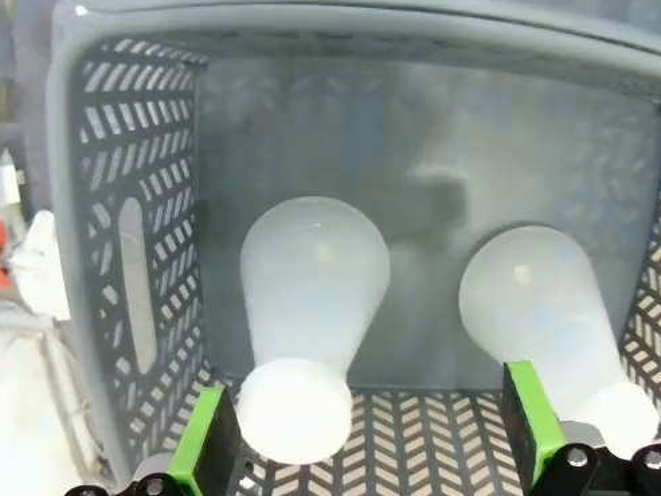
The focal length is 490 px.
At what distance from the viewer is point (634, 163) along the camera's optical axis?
0.254 m

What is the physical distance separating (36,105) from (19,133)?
0.098m

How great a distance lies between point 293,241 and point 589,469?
0.174 metres

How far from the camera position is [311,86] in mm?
249

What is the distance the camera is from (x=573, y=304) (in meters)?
0.207

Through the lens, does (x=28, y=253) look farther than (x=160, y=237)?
Yes

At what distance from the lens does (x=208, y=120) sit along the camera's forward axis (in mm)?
257

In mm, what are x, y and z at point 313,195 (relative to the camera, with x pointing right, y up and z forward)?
(-9, 29, 270)

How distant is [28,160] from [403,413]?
1311 millimetres

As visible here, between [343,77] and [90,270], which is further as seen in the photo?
[343,77]

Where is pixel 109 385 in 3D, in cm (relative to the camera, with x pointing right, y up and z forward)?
(-9.1, -5.6, 18.2)

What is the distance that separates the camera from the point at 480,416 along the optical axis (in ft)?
0.947

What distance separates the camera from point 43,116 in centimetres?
113.9

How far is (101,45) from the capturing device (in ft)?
0.454

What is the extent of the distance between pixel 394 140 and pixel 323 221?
0.059 m

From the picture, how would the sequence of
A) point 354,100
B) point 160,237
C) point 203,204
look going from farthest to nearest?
point 203,204 → point 354,100 → point 160,237

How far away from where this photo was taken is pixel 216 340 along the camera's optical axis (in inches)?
12.05
